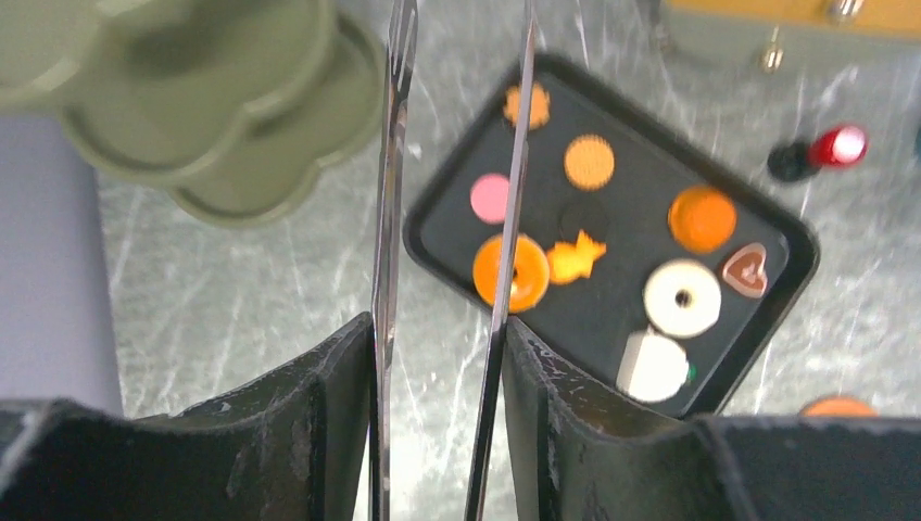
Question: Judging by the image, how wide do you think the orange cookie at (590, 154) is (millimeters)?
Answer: 48 mm

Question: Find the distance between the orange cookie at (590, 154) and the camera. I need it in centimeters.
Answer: 44.7 cm

